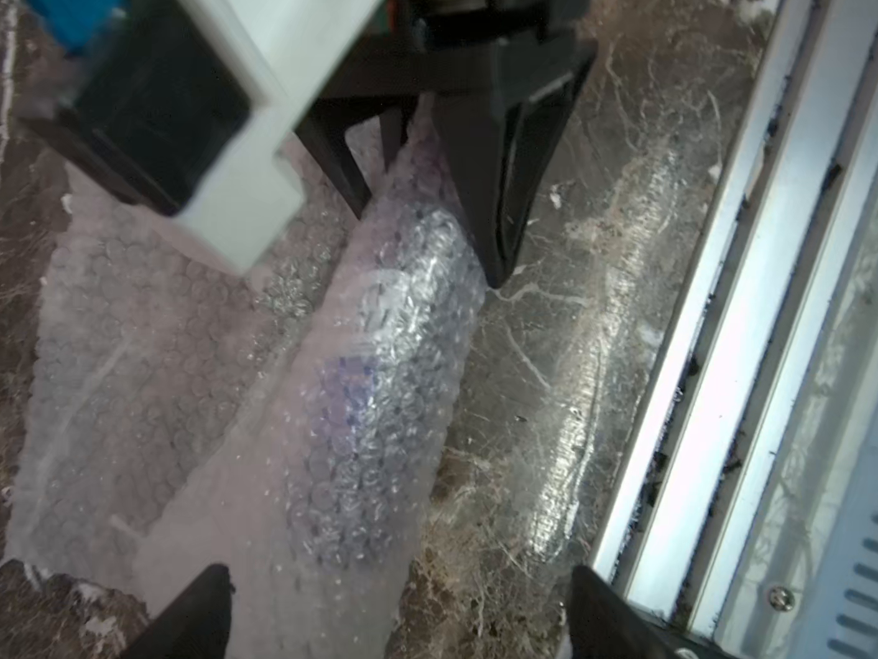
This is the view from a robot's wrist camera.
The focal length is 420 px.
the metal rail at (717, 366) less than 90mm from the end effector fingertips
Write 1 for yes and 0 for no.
0

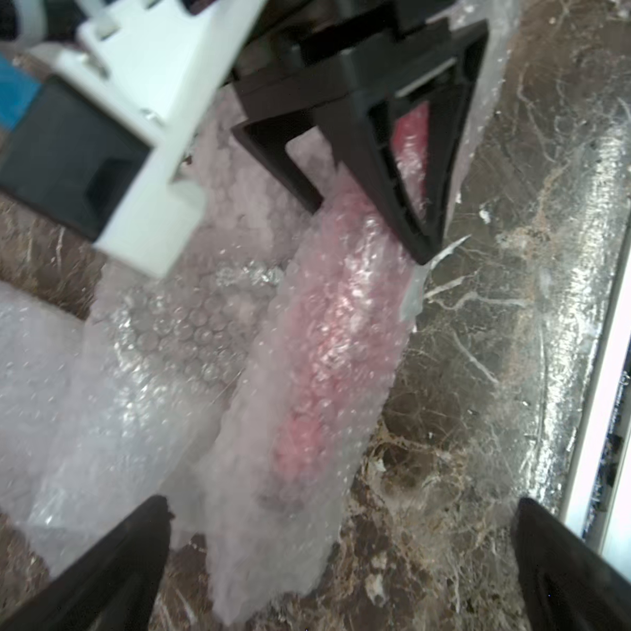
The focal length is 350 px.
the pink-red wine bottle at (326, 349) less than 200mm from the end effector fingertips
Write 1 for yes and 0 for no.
1

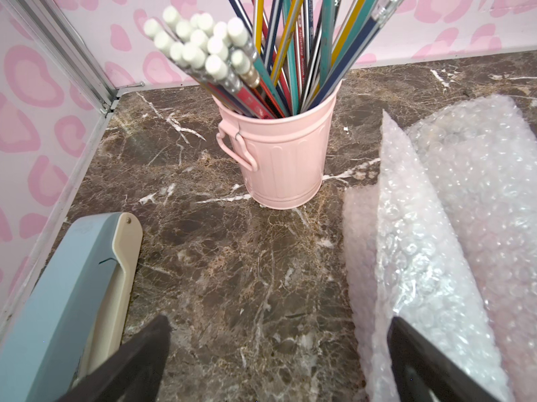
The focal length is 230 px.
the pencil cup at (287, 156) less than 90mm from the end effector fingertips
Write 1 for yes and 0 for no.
0

